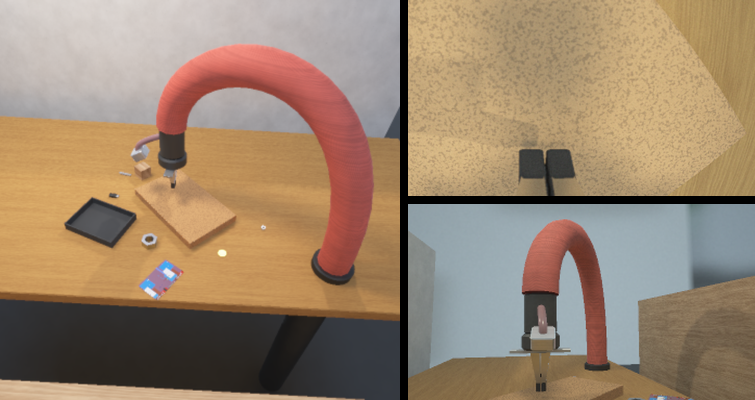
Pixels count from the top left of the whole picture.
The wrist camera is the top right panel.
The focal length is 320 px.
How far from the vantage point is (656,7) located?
0.337ft

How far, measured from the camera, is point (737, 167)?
0.177m

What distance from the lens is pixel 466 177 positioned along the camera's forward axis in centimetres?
12.4

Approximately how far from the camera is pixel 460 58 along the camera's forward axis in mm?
100

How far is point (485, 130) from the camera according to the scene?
11.5 centimetres

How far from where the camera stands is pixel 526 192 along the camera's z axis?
0.287ft

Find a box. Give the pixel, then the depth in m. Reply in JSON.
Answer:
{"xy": [489, 86], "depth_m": 0.107}

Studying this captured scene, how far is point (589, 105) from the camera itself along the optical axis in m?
0.116

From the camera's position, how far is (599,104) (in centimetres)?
11.7

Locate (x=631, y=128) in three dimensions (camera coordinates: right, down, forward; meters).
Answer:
(0.020, 0.012, 0.124)
